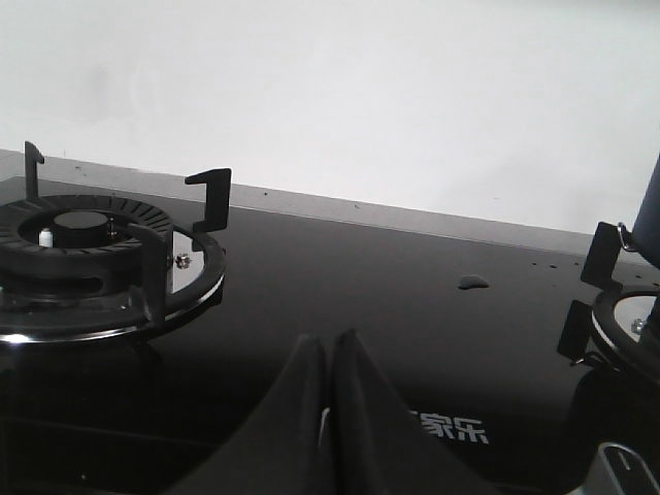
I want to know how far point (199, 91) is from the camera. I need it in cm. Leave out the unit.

54.9

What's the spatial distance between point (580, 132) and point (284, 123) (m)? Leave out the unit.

0.318

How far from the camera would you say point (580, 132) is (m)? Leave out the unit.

0.549

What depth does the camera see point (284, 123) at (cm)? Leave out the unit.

55.7

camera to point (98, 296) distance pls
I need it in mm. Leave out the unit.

295

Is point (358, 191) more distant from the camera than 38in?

no

